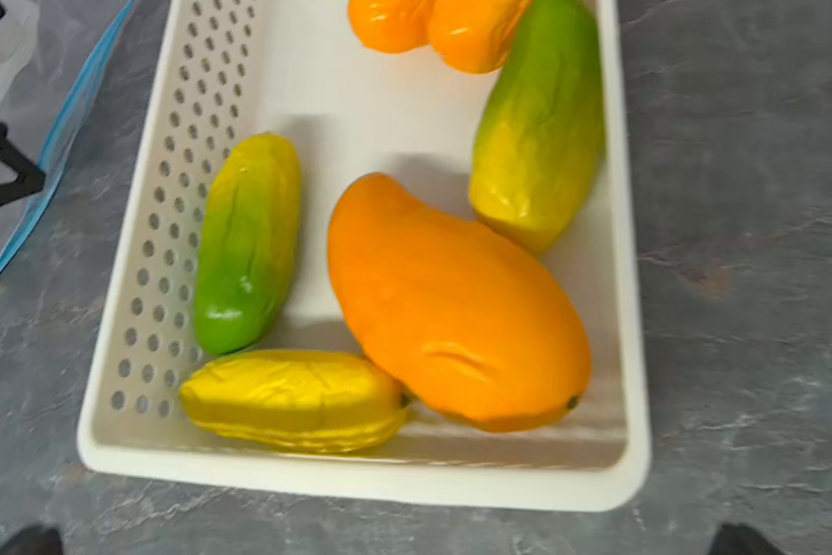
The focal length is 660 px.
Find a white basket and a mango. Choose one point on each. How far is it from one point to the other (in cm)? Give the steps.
White basket: pixel (351, 488), depth ≈ 24.8 cm
Mango: pixel (455, 305), depth ≈ 27.1 cm
Difference in the image plane ≈ 7.3 cm
Depth difference = 27.1 - 24.8 = 2.3 cm
Total distance = √(difference in the image plane² + depth difference²) = √(7.3² + 2.3²) = 7.7 cm
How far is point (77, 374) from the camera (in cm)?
44.5
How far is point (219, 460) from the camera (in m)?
0.278
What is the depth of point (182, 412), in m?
0.358
